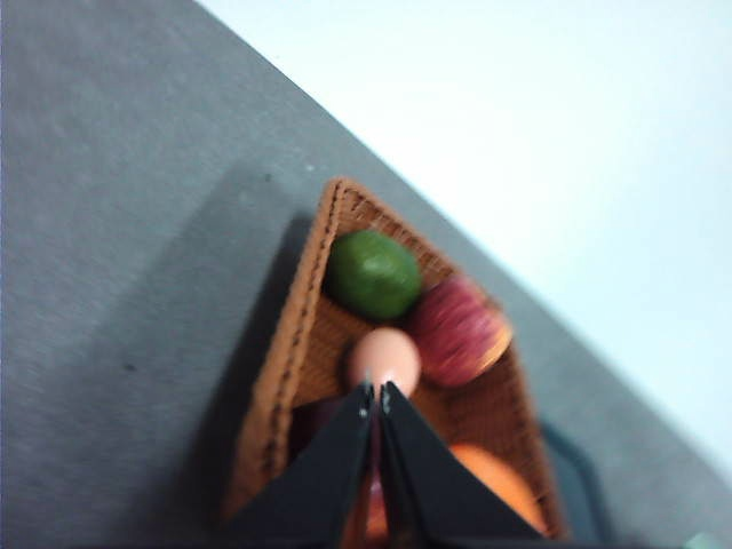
Let me check the distance from the egg at 383,358 to the surface at 638,191.
0.60 m.
Estimate the distance from the camera to the green fruit at 374,273.
0.35 m.
How far does the basket at 300,332 sit from the green fruit at 374,273?
0.12 m.
dist the surface at 413,303 to the surface at 610,109?
0.48 m.
Is it the surface at 610,109 or the egg at 383,358 that's closer to the camera?
The egg at 383,358.
Is the surface at 293,53 farther from the camera than the basket at 300,332, or is it the other way around?
The surface at 293,53.
